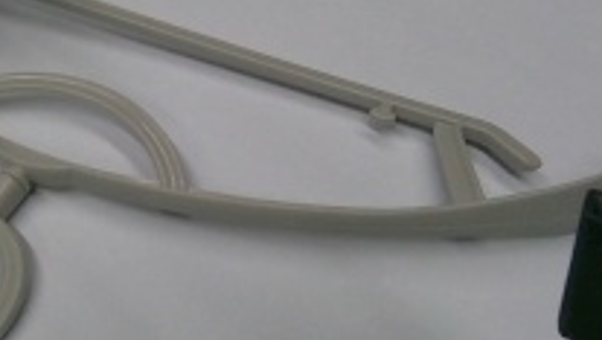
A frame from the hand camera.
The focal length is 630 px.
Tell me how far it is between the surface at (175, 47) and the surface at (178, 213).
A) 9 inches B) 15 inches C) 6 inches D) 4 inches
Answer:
D)
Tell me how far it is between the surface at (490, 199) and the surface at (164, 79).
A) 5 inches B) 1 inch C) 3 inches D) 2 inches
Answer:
A)
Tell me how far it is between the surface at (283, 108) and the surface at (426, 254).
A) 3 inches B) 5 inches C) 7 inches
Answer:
A)
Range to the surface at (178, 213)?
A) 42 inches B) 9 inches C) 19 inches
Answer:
B)
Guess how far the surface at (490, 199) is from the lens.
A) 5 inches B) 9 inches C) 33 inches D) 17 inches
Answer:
B)
